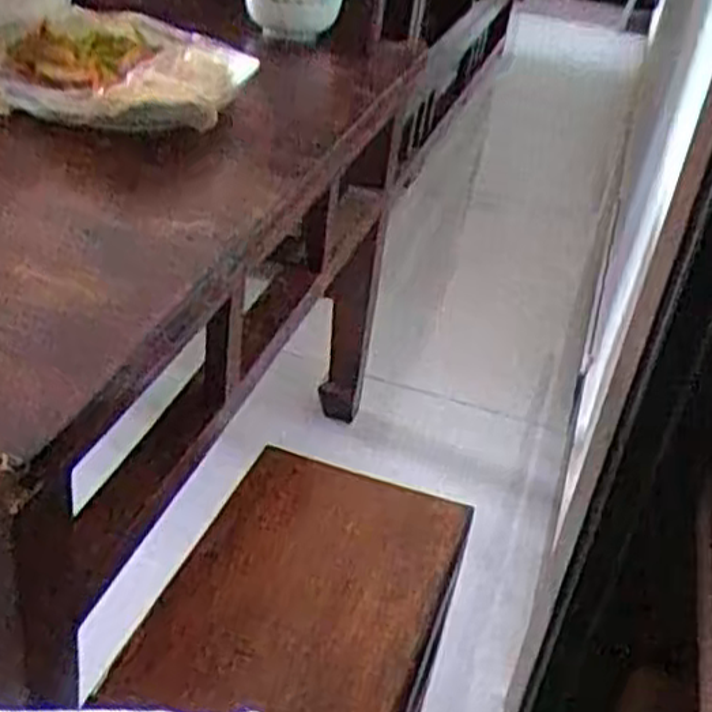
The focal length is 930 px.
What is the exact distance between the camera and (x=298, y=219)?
3.087 feet

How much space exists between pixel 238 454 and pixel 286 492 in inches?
21.51

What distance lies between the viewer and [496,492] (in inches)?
46.83

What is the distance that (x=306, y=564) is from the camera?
2.343 feet

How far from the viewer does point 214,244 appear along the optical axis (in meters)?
0.59

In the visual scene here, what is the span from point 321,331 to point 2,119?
2.141 ft

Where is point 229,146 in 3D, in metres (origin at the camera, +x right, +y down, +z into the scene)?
(-0.112, -0.186, 0.822)

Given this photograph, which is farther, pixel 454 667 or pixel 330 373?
pixel 330 373

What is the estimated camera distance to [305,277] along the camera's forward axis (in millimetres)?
933

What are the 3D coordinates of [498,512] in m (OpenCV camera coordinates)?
(0.181, 0.198, 1.176)

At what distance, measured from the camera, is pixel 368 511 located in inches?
28.89

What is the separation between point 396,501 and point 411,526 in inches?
1.04

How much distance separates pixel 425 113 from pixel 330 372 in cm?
116.4

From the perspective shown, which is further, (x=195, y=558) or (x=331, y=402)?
(x=331, y=402)

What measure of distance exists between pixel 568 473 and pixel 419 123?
1.39 meters

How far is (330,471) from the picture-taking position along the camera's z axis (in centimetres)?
76.0

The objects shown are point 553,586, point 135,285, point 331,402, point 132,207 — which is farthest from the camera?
point 331,402

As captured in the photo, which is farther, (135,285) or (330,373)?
(330,373)

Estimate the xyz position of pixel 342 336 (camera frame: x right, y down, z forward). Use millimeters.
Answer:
(-20, -28, 1381)

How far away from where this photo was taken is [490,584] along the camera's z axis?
1.15 m

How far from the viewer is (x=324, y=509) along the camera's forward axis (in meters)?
0.74

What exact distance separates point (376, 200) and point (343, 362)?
13.70 inches

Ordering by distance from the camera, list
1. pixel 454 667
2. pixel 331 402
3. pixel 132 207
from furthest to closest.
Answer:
pixel 331 402 → pixel 454 667 → pixel 132 207
